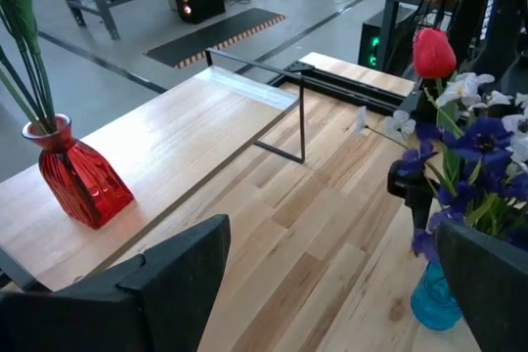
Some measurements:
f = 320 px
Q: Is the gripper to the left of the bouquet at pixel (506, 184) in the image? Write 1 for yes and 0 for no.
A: 1
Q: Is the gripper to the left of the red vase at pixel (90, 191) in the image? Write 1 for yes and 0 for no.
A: 0
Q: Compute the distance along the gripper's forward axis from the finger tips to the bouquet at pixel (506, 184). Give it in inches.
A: 4.0 in more.
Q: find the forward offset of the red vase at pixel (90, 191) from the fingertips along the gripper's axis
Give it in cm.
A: The red vase at pixel (90, 191): 19.3 cm.
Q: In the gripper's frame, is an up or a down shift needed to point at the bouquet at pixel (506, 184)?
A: It's down.
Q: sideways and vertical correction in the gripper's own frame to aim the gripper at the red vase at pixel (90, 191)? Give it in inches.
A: It's 9.0 in left and 2.5 in down.
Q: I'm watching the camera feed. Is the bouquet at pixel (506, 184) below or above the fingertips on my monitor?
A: In the picture, the bouquet at pixel (506, 184) is above the fingertips.
